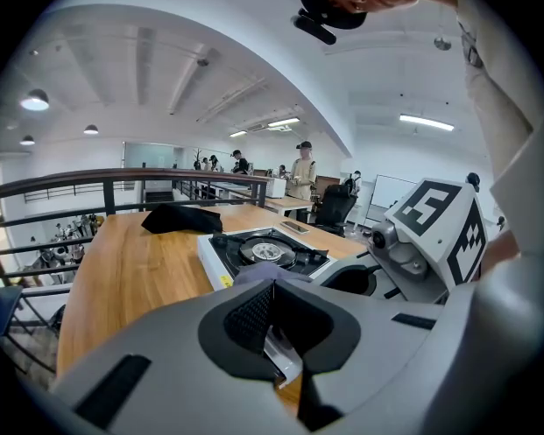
- Which is farther from the spot the photo was taken from, the spot at (257, 95) or the spot at (243, 228)?
(1) the spot at (257, 95) (2) the spot at (243, 228)
- 1
- For this image, determine the depth of the spot at (161, 240).
(1) 0.6 m (2) 0.4 m
- 2
- Which is closer: the spot at (266, 154), the spot at (187, 277)?
(1) the spot at (266, 154) (2) the spot at (187, 277)
- 2
- How far from the camera would you say the spot at (357, 136) is?
(1) 3.4 m (2) 1.0 m (3) 1.9 m (4) 0.6 m
- 1
- Camera-to-spot at (188, 119) range?
(1) 2.4 m (2) 4.3 m
- 2
- Tell me the distance between the spot at (257, 95) and the spot at (188, 119).
(1) 3.5 m (2) 7.6 m (3) 1.6 m (4) 16.4 m
- 1
- How distant is the spot at (161, 240) from the spot at (357, 136)?
(1) 10.8 m (2) 15.9 m (3) 7.4 m (4) 5.1 m
- 4
